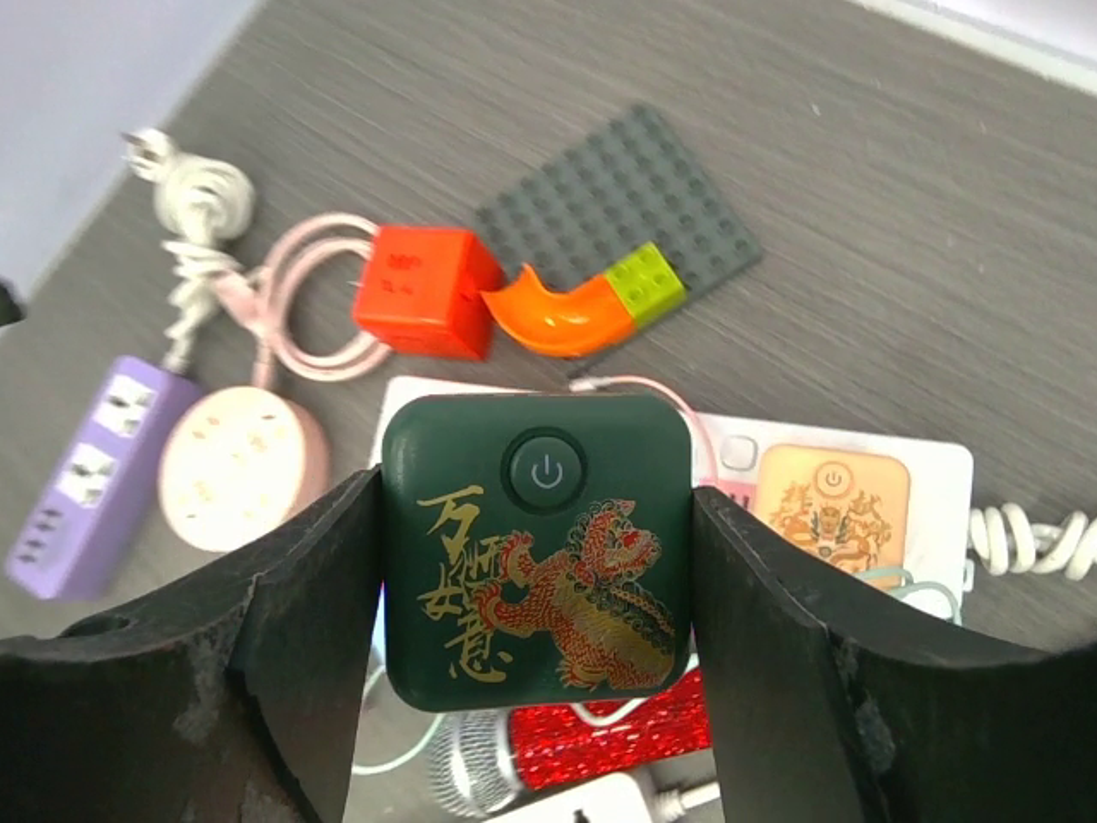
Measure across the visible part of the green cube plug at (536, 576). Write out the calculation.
Physical size ≈ 5.5 cm
Opposite edges: (532, 394), (540, 704)
Apparent size = √((540 - 532)² + (704 - 394)²) = 310 px
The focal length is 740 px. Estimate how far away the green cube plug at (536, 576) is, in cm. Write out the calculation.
Depth = focal length · physical size / apparent size = 740 · 5.5 / 310 = 13.1 cm
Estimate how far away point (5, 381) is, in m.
0.55
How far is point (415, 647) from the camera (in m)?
0.13
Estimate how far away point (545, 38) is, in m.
0.49
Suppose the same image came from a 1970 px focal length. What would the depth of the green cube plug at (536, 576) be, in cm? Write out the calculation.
Depth = focal length · physical size / apparent size = 1970 · 5.5 / 310 = 35.0 cm
